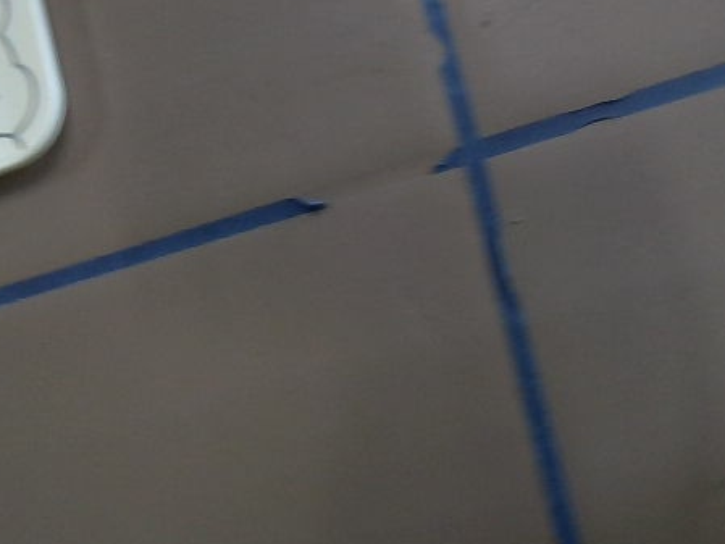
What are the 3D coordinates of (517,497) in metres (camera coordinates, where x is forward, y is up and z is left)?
(0.336, -0.102, -0.070)

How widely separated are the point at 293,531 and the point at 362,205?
0.521ft

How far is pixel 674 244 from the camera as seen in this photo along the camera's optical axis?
329 mm

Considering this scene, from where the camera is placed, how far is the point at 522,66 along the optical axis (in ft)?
1.138

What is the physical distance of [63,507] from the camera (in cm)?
37.9

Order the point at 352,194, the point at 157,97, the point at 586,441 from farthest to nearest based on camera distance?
the point at 157,97 → the point at 352,194 → the point at 586,441

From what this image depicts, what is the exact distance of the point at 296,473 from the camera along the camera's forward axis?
14.05 inches

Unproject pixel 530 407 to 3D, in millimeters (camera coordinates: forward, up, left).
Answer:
(337, -61, -76)

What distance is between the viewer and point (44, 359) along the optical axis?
0.386 m

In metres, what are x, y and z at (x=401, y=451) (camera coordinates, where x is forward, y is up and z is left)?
(0.347, -0.083, -0.018)

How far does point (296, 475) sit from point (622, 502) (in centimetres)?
14.8

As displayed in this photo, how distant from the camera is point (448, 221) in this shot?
1.147 feet

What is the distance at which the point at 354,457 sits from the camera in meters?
0.352

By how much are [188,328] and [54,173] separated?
0.111m

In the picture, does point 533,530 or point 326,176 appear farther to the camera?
point 326,176

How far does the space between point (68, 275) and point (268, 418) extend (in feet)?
0.426

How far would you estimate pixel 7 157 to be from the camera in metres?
0.395

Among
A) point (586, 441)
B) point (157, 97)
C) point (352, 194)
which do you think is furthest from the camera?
point (157, 97)

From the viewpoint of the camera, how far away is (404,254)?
35.3 centimetres

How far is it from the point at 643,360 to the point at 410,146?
14.4 centimetres

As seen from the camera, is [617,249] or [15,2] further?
[15,2]

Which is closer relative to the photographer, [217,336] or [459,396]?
[459,396]

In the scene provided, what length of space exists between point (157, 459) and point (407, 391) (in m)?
0.130
